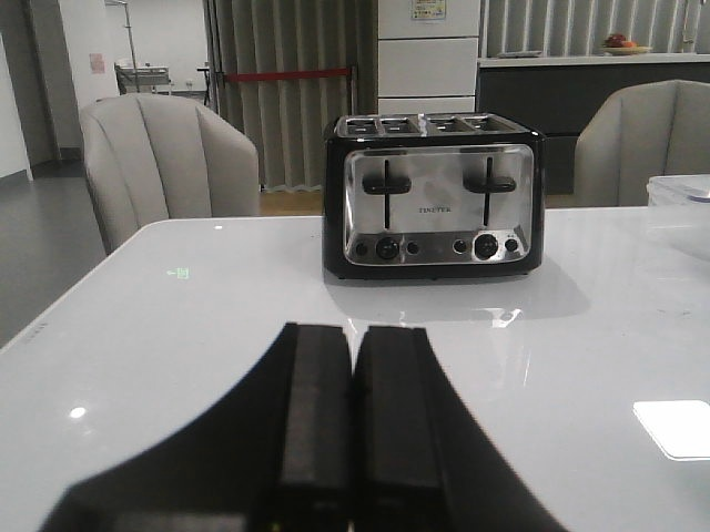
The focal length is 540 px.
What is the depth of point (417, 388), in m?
0.091
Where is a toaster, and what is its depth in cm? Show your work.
Location: (433, 193)
Endpoints: (324, 198), (542, 194)
Size in the image = sqrt((542 - 324)^2 + (198 - 194)^2) = 218 px
Real size ≈ 24.9 cm
Distance from the camera = focal length * real size / size in the image = 540 * 24.9 / 218 = 61.7 cm
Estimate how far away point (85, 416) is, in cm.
42.7
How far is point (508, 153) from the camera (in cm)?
60.4
